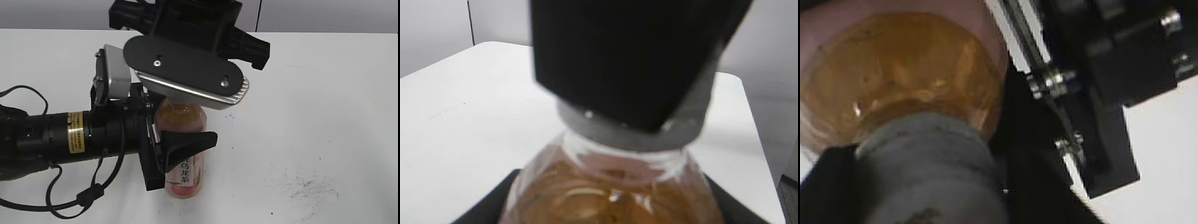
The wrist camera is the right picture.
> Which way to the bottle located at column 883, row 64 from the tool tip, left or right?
The bottle located at column 883, row 64? left.
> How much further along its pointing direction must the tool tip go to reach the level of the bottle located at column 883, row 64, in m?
About 0.019 m, forward only.
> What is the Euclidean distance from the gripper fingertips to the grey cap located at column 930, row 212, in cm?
Around 2.0 cm, I'd say.
